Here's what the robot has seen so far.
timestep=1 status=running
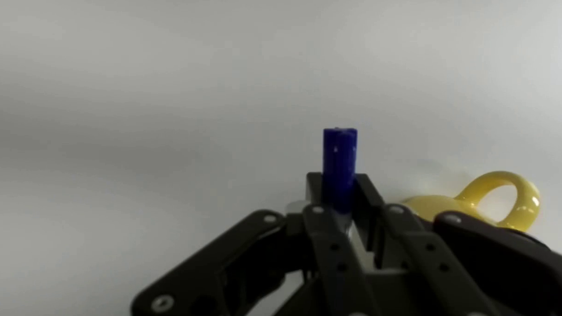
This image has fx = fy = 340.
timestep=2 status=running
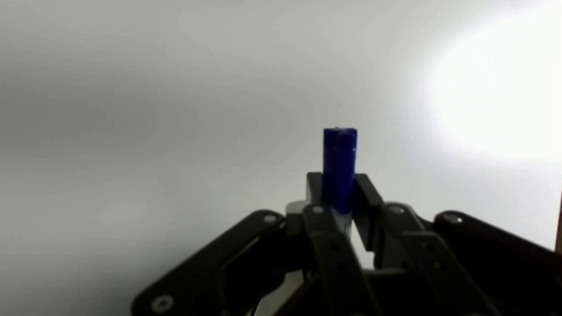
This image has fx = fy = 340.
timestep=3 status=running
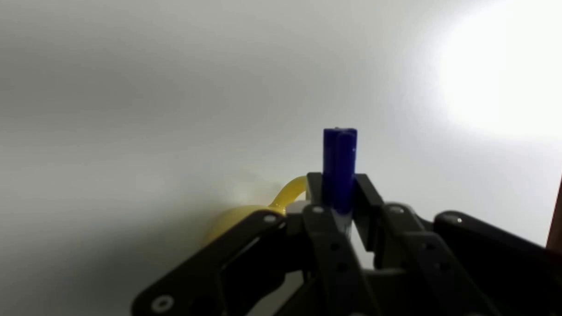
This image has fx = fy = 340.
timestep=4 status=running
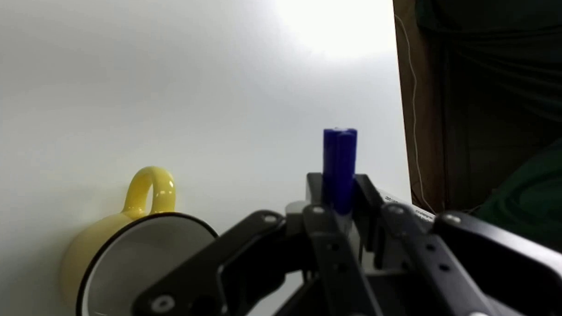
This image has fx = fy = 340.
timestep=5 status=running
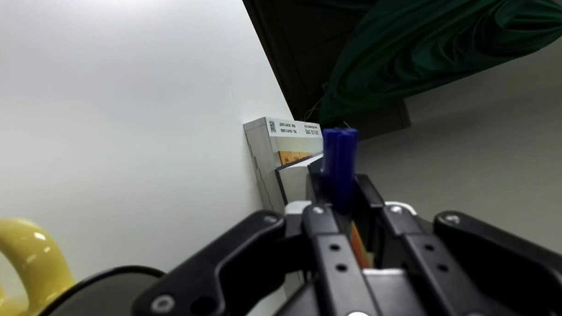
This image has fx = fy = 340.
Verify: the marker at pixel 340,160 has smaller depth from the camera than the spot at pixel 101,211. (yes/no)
Yes
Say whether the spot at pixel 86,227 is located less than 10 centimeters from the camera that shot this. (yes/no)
No
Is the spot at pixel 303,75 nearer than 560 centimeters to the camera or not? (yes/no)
Yes
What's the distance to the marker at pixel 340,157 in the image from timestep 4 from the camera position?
Relative to the camera, the marker at pixel 340,157 in the image from timestep 4 sits at a depth of 14.6 centimeters.
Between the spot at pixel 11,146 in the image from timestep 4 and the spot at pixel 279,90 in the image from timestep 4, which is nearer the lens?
Between the spot at pixel 279,90 in the image from timestep 4 and the spot at pixel 11,146 in the image from timestep 4, the one more in the foreground is the spot at pixel 11,146 in the image from timestep 4.
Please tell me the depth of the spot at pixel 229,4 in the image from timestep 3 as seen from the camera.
From the look of it, the spot at pixel 229,4 in the image from timestep 3 is 27.1 centimeters from the camera.
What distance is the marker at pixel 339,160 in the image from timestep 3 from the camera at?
The distance between the lens and the marker at pixel 339,160 in the image from timestep 3 is 14.8 centimeters.
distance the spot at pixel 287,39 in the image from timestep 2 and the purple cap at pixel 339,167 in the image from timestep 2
distance from the spot at pixel 287,39 in the image from timestep 2 to the purple cap at pixel 339,167 in the image from timestep 2 is roughly 22.3 centimeters
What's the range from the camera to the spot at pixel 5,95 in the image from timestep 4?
Looking through the camera, the spot at pixel 5,95 in the image from timestep 4 is about 23.2 centimeters away.
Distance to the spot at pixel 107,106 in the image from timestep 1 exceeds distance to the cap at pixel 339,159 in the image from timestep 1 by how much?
Compared with the cap at pixel 339,159 in the image from timestep 1, the spot at pixel 107,106 in the image from timestep 1 is farther from the lens by 12.2 centimeters.
